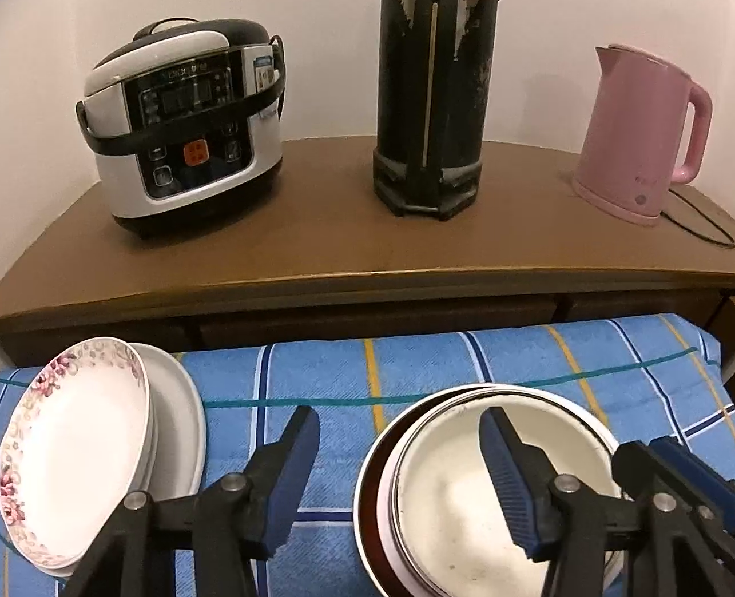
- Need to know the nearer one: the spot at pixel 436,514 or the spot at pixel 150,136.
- The spot at pixel 436,514.
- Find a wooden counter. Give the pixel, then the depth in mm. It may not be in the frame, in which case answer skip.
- 337,227, 314 mm
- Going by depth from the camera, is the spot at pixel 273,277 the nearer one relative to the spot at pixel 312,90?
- Yes.
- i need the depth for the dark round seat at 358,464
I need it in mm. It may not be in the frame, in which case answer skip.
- skip
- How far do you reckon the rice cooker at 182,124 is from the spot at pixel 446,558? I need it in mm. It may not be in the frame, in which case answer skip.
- 349 mm.
